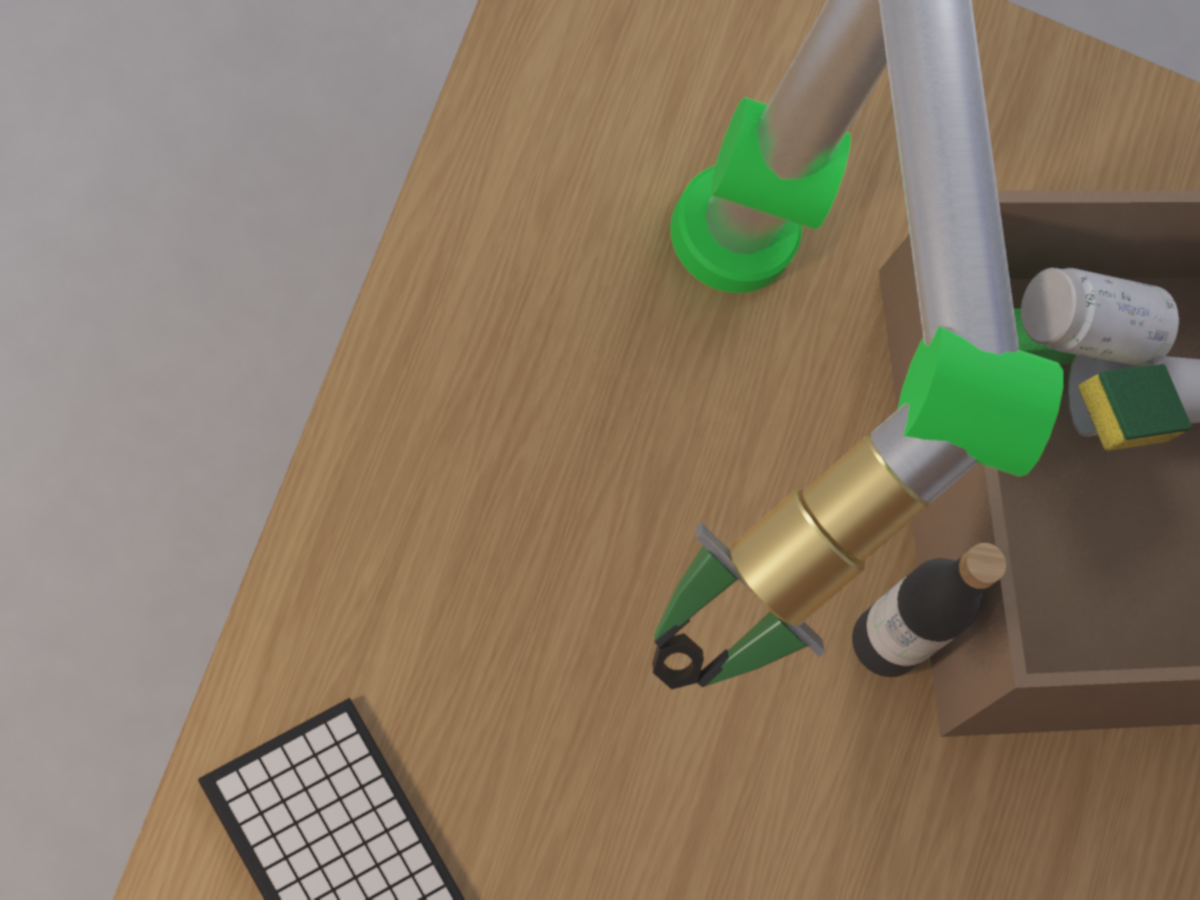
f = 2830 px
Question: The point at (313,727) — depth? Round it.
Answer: around 2.1 meters

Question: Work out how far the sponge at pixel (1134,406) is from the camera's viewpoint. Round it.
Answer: around 2.2 meters

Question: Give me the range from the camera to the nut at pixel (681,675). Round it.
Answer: around 2.0 meters

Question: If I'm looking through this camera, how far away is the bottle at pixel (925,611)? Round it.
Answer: around 2.1 meters

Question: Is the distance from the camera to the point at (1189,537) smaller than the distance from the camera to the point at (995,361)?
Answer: no

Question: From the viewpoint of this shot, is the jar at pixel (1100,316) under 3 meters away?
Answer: yes

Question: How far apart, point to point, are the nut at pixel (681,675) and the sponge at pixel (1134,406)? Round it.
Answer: around 0.5 meters

